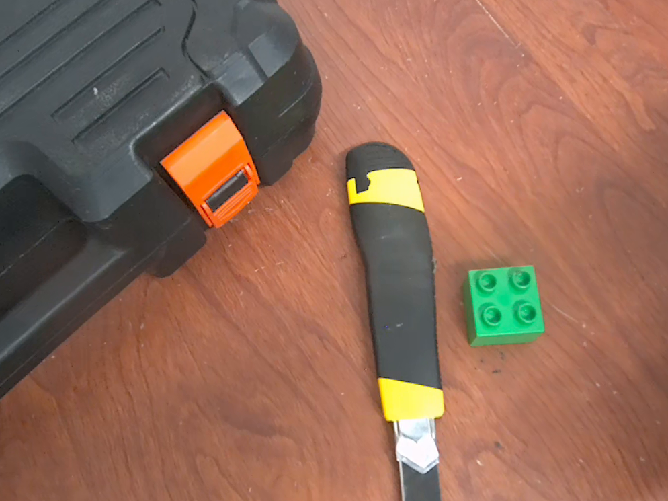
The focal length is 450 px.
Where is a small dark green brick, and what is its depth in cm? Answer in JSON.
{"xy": [502, 305], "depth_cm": 21.8}
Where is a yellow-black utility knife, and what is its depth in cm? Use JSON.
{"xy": [401, 288], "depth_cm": 22.6}
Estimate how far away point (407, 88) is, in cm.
27.8
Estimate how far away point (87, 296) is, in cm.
20.6
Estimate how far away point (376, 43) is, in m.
0.288
